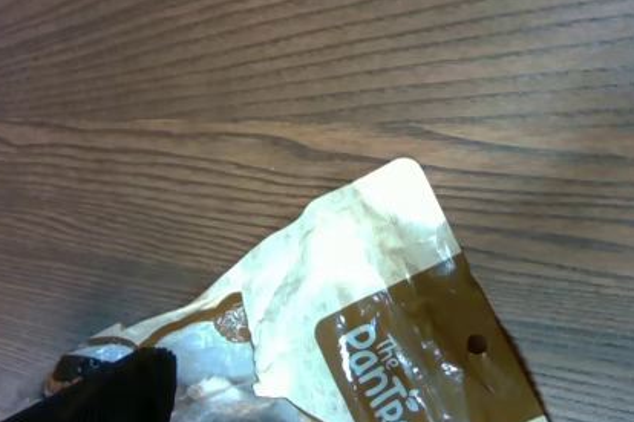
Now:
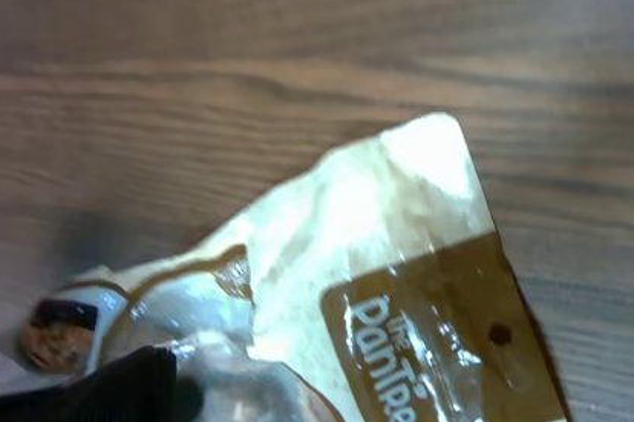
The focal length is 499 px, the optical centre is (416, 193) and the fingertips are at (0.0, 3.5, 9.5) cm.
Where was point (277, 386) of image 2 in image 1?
out of view
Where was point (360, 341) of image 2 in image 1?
[354, 364]
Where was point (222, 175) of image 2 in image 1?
[246, 225]
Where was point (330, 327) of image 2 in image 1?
[325, 355]
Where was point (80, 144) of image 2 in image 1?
[110, 194]
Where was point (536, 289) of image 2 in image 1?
[536, 333]
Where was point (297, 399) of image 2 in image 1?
out of view
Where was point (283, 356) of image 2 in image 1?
[285, 391]
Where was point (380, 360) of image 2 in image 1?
[373, 379]
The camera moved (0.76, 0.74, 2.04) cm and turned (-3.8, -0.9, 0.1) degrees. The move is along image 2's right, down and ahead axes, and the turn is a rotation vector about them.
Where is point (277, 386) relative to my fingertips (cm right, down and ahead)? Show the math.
In image 1: out of view, so can't triangulate
Depth by eye: about 20.4 cm
Right of the camera = (x - centre x) * depth / focal length = (277 - 416) * 20.4 / 499 = -5.7 cm
Down from the camera = (y - centre y) * depth / focal length = (386 - 193) * 20.4 / 499 = 7.9 cm
Offset = (right, down, depth) - fingertips = (-5.7, 7.9, 20.4) - (0.0, 3.5, 9.5) = (-5.7, 4.4, 10.9) cm
Between the fingers? no
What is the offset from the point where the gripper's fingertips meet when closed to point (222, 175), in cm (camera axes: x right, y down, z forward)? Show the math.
In image 1: (246, 225)
Lens distortion: small
With the camera's turn undone = (246, 225) rotated by (3.8, 0.9, -0.1) degrees = (255, 192)
Parallax in x = 255 - 222 = 33 px
Pixels from centre = 255 - 416 = -161 px
Depth = (focal length * move right - pixels from centre * move ahead) / parallax = (499 * 0.76 - (-161) * 2.04) / 33 = (379.24 - (-328.44)) / 33 = 707.68 / 33 = 21.4 cm
Right of the camera = (x - centre x) * depth / focal length = (222 - 416) * 21.4 / 499 = -8.3 cm
Down from the camera = (y - centre y) * depth / focal length = (175 - 193) * 21.4 / 499 = -0.8 cm
Offset = (right, down, depth) - fingertips = (-8.3, -0.8, 21.4) - (0.0, 3.5, 9.5) = (-8.3, -4.3, 11.9) cm
Between the fingers? no
